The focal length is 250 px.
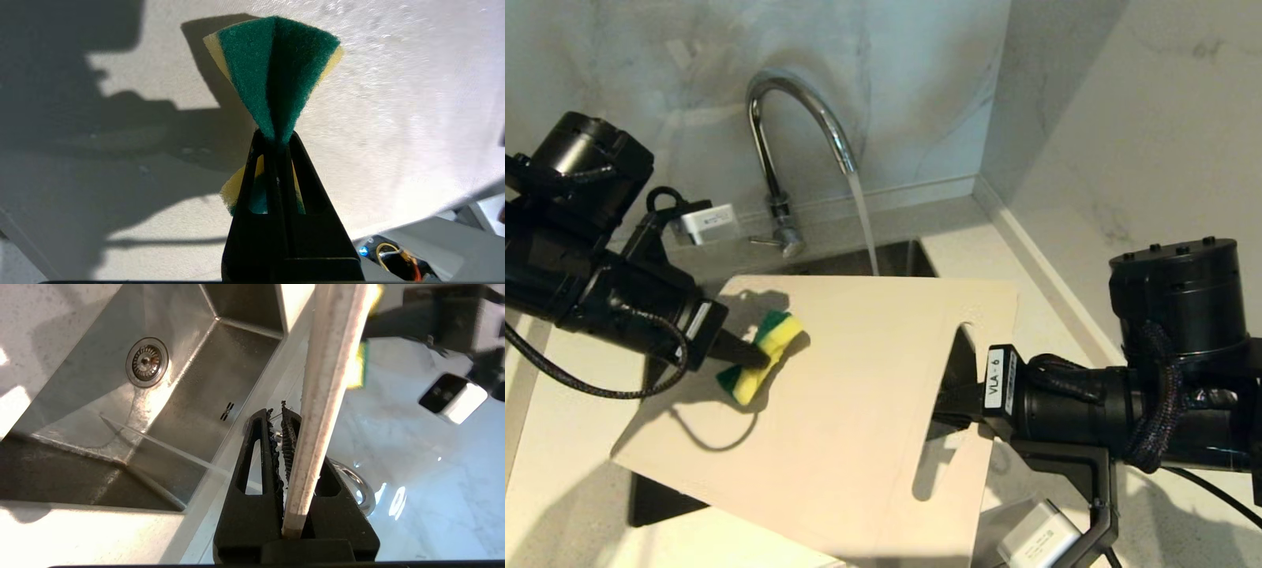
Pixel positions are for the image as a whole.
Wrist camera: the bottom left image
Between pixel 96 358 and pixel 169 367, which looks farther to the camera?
pixel 169 367

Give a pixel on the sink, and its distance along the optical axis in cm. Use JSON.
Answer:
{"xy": [220, 375], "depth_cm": 64.3}

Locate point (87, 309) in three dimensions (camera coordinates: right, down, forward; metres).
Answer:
(-0.143, -0.103, 0.221)

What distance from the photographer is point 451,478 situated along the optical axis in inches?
23.22

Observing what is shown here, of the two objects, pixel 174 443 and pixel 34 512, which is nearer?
pixel 34 512

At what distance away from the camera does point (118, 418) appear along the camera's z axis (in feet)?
1.830

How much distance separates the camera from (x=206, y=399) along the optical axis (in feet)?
2.055

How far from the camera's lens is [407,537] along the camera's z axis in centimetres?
55.7

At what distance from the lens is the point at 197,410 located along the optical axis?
62.0cm

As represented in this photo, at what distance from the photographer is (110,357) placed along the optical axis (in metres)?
0.492

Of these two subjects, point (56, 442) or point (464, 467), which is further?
point (464, 467)

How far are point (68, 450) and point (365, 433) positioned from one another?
26.29 inches

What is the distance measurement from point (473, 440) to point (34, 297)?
82.6 centimetres

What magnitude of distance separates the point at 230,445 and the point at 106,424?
0.874 ft

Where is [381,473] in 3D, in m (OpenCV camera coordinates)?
(0.315, 0.114, 0.620)

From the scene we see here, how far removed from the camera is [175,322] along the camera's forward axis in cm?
59.5

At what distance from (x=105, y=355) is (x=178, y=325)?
193mm

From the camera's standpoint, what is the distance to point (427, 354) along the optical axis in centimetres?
72.0
